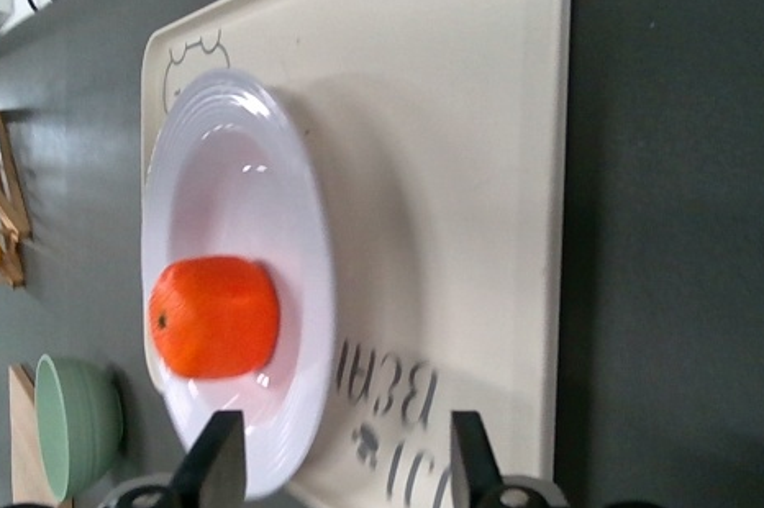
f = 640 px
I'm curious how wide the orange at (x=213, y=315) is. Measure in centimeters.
The orange at (x=213, y=315): about 6.8 centimeters.
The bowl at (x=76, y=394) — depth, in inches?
Looks like 22.1 inches.
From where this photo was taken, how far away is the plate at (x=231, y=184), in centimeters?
Approximately 38.1 centimeters.
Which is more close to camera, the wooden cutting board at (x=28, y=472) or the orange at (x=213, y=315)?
The orange, it seems.
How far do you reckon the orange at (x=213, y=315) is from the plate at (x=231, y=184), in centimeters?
The distance is about 9.6 centimeters.
